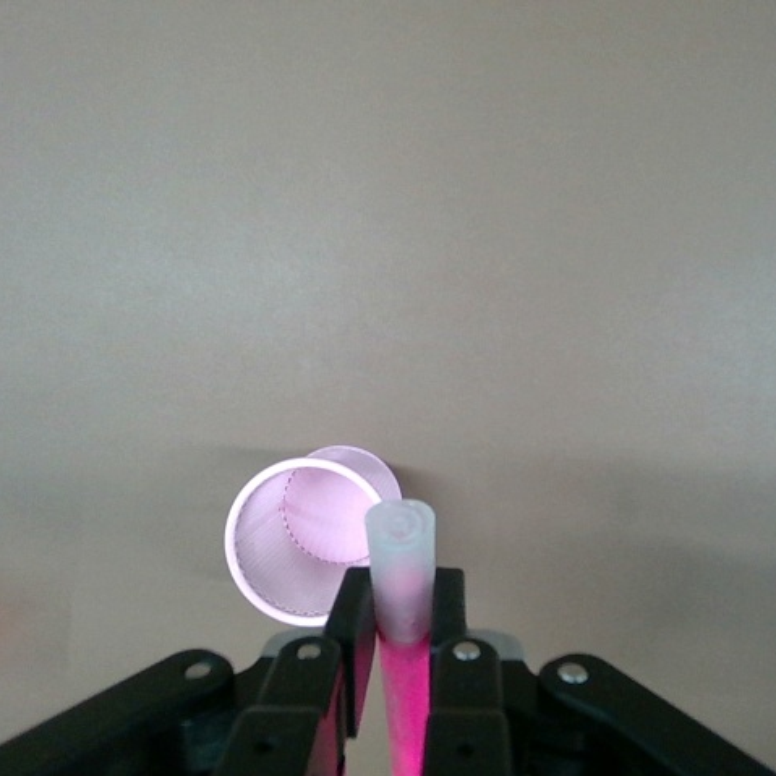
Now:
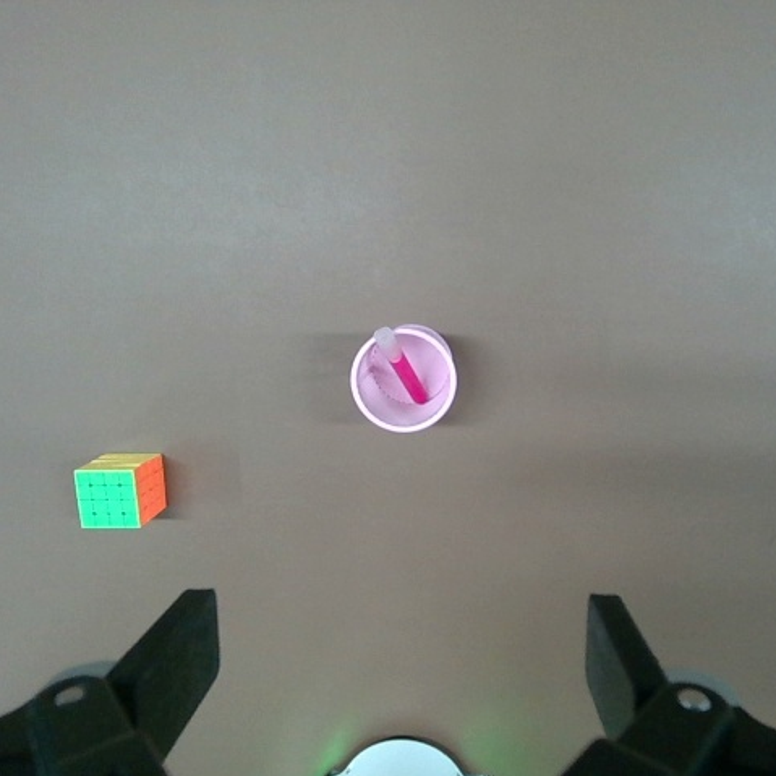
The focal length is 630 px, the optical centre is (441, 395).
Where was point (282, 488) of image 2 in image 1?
[128, 667]
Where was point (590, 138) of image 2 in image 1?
[627, 210]
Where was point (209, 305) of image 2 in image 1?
[59, 384]
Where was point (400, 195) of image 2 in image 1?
[352, 259]
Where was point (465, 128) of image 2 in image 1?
[453, 178]
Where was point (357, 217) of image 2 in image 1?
[286, 284]
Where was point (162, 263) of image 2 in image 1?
[0, 317]
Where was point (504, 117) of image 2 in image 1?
[509, 169]
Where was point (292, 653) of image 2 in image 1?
out of view
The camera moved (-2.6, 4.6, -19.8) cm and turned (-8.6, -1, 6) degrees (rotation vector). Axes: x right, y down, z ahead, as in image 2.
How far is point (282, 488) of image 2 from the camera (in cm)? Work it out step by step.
Same point in image 1: (128, 667)
Lens distortion: small
Corrected for the turn = (128, 667) rotated by (8.6, 1, -6) degrees = (181, 587)
Parallax in x = 181 - 282 = -101 px
Pixels from centre = 181 - 441 = -260 px
Depth = (focal length * move right - pixels from centre * move ahead) / parallax = (630 * (-2.6) - (-260) * (-19.8)) / (-101) = (-1638 - 5148) / (-101) = -6786 / (-101) = 67.2 cm
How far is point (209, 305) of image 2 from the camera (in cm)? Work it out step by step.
Same point in image 1: (59, 384)
Lens distortion: small
Corrected for the turn = (59, 384) rotated by (8.6, 1, -6) degrees = (66, 329)
Parallax in x = 66 - 209 = -143 px
Pixels from centre = 66 - 441 = -375 px
Depth = (focal length * move right - pixels from centre * move ahead) / parallax = (630 * (-2.6) - (-375) * (-19.8)) / (-143) = (-1638 - 7425) / (-143) = -9063 / (-143) = 63.4 cm
